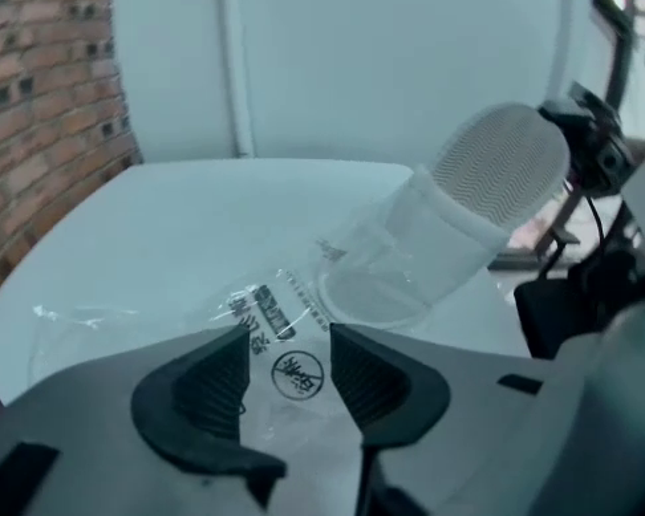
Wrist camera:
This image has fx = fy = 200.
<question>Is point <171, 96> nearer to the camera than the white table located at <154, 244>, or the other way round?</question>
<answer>The closer one is the white table located at <154, 244>.</answer>
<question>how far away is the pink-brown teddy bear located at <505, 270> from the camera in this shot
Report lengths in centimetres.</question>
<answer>I don't see the pink-brown teddy bear anywhere in the frame.</answer>
